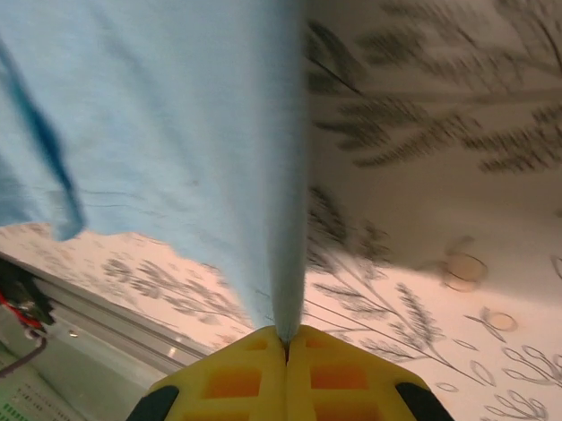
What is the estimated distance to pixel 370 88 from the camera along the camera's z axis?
0.254ft

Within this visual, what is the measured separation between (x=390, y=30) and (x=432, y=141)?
25 millimetres

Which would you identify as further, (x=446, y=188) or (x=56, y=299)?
(x=56, y=299)

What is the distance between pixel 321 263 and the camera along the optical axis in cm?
11.7

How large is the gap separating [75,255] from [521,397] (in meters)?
0.24

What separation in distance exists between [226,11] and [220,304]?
126 mm

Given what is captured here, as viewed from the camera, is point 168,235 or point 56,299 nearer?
point 168,235

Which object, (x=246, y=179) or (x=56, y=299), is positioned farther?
(x=56, y=299)

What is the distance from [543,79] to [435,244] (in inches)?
1.77

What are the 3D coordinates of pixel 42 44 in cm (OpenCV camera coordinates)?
(-8.1, -5.7, 11.8)

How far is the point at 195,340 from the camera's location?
207mm

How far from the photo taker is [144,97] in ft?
0.35

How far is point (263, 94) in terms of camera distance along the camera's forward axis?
0.09m

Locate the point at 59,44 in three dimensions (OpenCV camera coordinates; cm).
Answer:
(-7.3, -5.5, 11.4)

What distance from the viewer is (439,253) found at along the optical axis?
0.09 meters

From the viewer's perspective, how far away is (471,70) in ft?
0.22

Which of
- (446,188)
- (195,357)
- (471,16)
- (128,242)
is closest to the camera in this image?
(471,16)

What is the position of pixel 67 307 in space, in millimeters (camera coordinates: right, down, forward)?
(-188, 86, 306)

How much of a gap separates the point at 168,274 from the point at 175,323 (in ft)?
0.16

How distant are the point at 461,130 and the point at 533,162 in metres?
0.01

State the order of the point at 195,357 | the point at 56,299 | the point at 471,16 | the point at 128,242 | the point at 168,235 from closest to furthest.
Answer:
the point at 471,16
the point at 168,235
the point at 128,242
the point at 195,357
the point at 56,299

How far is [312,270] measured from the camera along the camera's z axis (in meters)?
0.12

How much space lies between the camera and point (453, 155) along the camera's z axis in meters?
0.08
